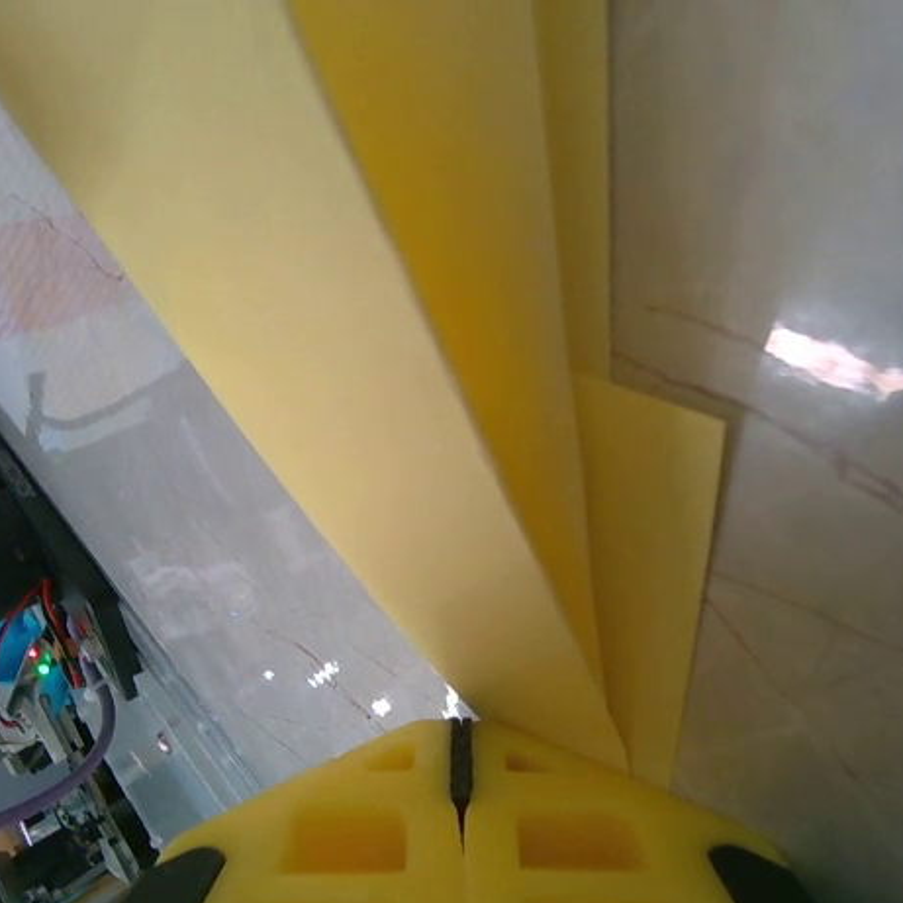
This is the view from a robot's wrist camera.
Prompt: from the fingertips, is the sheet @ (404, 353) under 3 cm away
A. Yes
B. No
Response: B. No

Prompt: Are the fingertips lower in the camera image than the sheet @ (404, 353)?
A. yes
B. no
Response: A. yes

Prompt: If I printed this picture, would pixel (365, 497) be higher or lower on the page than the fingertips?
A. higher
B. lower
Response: A. higher

